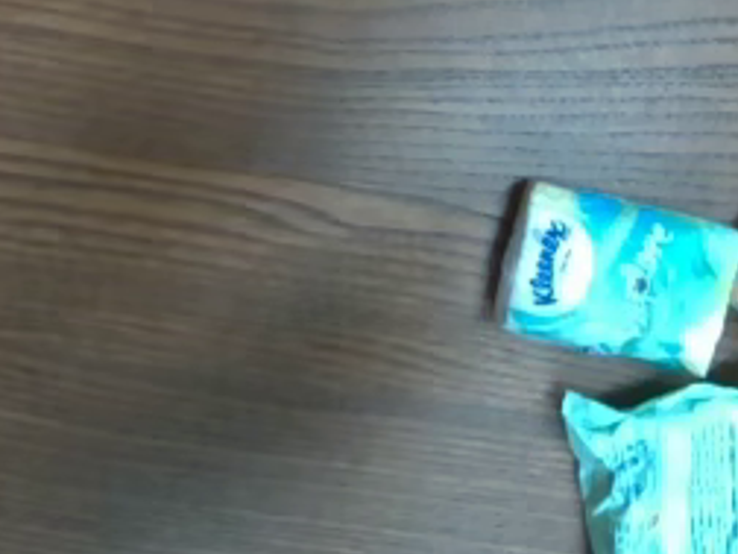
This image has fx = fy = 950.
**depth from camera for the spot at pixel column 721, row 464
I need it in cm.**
~32.5cm

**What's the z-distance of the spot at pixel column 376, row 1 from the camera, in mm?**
~330mm

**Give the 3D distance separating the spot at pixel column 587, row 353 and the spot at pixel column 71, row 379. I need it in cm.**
~18.4cm

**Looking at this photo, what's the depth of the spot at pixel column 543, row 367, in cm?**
~34.6cm

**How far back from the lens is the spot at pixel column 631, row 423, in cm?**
~32.1cm

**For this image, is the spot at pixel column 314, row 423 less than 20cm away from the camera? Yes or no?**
no

